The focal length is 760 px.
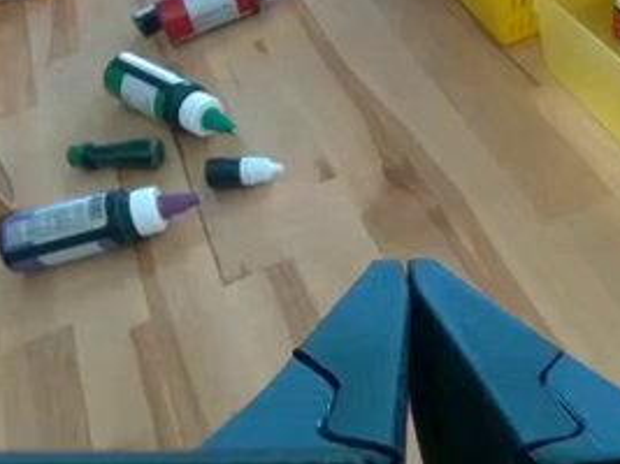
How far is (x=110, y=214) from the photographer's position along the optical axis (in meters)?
0.45

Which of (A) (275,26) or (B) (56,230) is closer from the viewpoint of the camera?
(B) (56,230)

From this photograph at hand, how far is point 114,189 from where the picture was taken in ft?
1.64

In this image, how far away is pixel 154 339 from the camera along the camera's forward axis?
42.1cm

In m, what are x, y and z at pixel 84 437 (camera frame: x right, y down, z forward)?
(-0.113, 0.103, 0.395)

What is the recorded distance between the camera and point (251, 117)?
515mm

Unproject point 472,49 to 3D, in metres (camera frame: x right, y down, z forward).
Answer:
(0.112, -0.126, 0.508)

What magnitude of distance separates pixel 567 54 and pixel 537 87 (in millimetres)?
39

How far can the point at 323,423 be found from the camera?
0.06 m

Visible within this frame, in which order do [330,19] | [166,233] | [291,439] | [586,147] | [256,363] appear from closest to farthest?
1. [291,439]
2. [256,363]
3. [586,147]
4. [166,233]
5. [330,19]

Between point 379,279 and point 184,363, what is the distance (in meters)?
0.33

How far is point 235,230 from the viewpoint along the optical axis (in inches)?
17.91

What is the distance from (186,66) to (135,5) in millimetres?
109

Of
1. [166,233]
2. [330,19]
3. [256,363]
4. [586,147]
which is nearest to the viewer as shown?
[256,363]

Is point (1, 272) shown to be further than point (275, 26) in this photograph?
No

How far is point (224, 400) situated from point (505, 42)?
0.30 m

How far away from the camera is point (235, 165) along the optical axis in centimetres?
46.6

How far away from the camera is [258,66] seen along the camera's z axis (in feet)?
1.79

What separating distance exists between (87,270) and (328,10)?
266mm

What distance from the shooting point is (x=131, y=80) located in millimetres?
518

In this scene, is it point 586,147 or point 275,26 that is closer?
point 586,147

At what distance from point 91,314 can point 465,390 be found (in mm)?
391

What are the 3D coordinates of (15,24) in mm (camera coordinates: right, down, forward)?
(-258, -183, 659)
